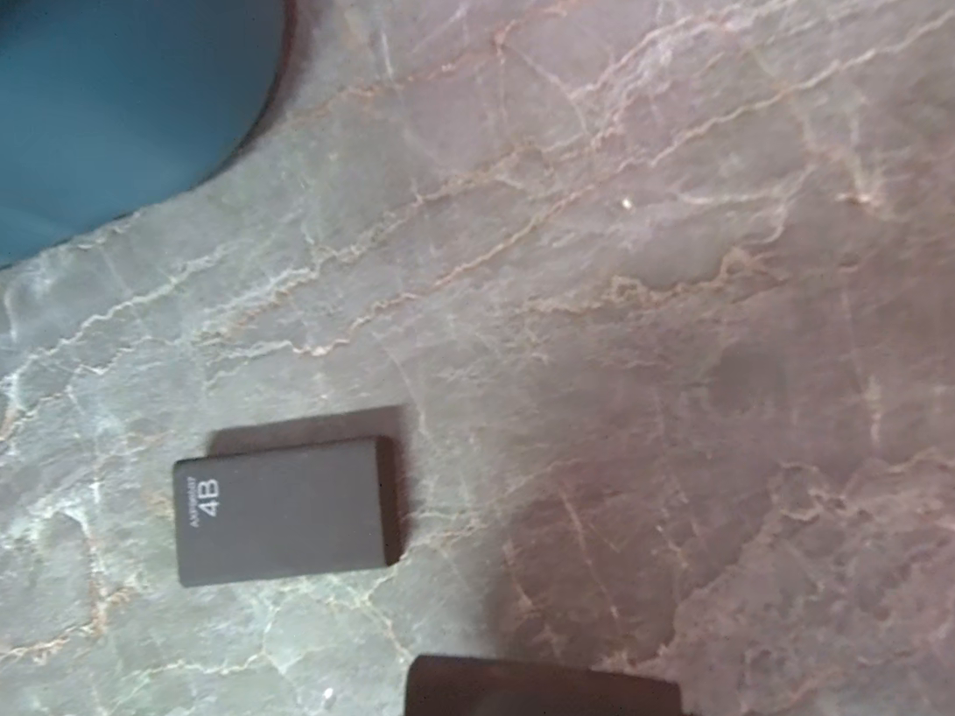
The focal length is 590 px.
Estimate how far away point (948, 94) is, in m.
0.119
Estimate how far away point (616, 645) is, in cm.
11.9
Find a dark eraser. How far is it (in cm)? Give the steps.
Position in the image: (287, 512)
Edges: (175, 522), (394, 500)
Span in pixels = sqrt((394 - 175)^2 + (522 - 500)^2) = 220 px
Real span ≈ 4.6 cm
Depth = focal length * real span / span in pixels = 590 * 4.6 / 220 = 12.3 cm
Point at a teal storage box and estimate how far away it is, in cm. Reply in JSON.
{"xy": [42, 74], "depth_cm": 8.6}
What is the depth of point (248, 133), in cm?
13.6
